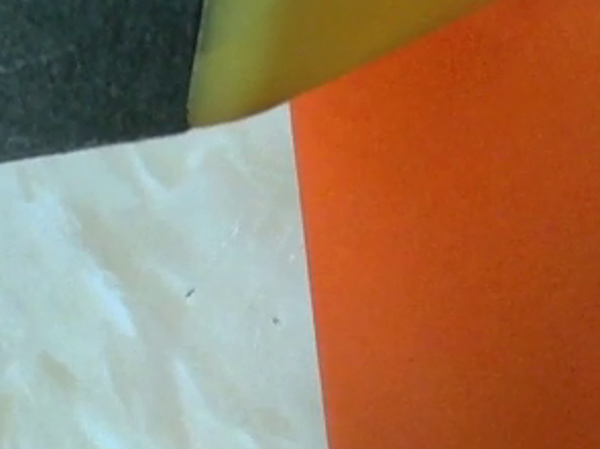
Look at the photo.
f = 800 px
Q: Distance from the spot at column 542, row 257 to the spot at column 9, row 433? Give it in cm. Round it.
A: Around 12cm, point to point.
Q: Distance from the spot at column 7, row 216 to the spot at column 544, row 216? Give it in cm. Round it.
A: Around 10cm, point to point.
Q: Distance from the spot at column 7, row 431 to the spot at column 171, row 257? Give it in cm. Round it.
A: Around 7cm, point to point.
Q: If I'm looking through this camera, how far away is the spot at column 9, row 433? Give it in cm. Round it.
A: The camera is 15cm from the spot at column 9, row 433.
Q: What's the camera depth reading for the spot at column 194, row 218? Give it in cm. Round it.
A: Roughly 11cm from the viewpoint.
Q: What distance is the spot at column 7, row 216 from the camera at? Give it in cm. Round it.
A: The spot at column 7, row 216 sits about 15cm away.
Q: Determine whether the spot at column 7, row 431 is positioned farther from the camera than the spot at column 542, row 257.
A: Yes.
